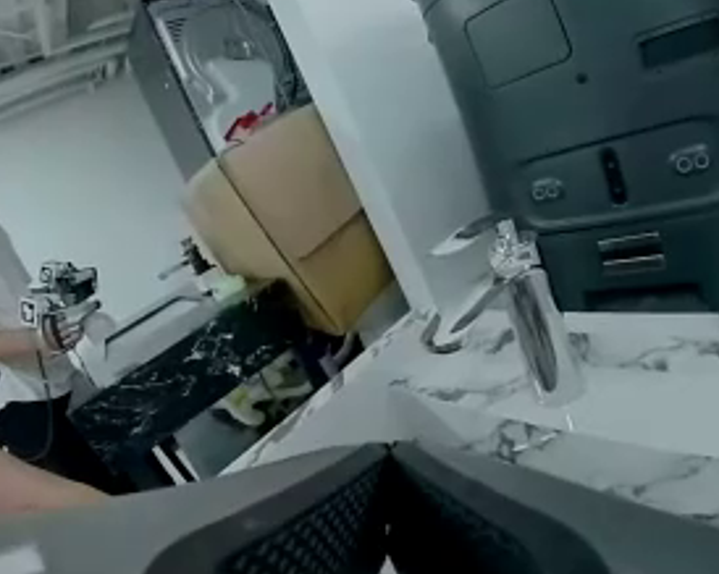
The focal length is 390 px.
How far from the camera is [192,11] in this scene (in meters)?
1.34

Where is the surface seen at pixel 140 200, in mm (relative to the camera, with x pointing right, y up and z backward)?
(-1775, 672, -2968)

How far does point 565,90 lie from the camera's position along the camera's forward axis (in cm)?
49.2

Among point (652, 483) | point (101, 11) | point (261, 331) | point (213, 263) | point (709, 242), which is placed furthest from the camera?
point (101, 11)

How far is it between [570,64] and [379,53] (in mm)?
436

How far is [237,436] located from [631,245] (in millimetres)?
1415

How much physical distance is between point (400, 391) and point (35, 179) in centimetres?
338.2

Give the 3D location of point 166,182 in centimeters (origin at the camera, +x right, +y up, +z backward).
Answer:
(-160.4, 84.4, -306.7)

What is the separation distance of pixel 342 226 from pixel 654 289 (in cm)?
61.8

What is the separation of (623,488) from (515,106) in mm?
549

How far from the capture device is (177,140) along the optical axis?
163.3 cm

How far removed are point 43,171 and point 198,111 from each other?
2.15 metres

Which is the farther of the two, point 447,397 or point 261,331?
point 261,331

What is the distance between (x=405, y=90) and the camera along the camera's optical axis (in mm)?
804

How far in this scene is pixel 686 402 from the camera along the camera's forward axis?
9.37 inches

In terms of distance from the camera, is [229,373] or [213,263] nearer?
[229,373]

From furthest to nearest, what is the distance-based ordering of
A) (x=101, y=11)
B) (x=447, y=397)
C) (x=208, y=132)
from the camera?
(x=101, y=11), (x=208, y=132), (x=447, y=397)

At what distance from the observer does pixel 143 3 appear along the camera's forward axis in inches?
49.03

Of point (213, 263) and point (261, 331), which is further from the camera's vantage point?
point (213, 263)

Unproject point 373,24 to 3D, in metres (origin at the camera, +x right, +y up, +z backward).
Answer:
(0.023, 0.567, -0.753)

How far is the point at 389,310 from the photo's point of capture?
44.93 inches

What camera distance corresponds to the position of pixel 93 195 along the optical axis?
277.6 cm

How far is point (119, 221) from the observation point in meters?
2.89
